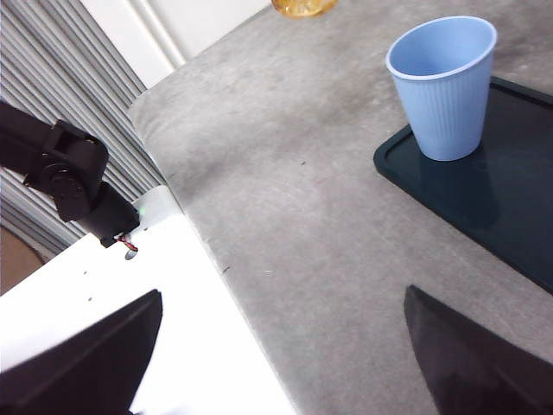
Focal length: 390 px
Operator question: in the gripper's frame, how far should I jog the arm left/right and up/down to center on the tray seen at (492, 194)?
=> Shift 17.8 centimeters to the right and 3.9 centimeters down.
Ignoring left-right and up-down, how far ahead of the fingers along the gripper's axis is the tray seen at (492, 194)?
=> 21.1 centimeters or so.
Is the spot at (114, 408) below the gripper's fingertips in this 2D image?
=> Yes.
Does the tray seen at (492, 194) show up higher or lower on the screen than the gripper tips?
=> In the image, the tray seen at (492, 194) appears higher than the gripper tips.
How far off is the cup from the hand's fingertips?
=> Close to 31.5 centimeters.
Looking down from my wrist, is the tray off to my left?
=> No
